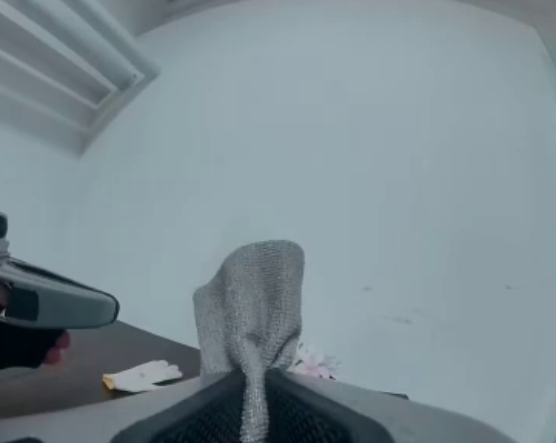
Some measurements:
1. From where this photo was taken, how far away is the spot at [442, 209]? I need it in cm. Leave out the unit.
71.5
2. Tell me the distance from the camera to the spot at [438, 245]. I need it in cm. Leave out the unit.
69.3
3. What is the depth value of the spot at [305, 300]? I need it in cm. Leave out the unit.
73.0
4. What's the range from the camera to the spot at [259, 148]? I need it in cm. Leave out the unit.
88.8
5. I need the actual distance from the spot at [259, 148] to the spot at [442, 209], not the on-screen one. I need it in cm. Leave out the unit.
68.1
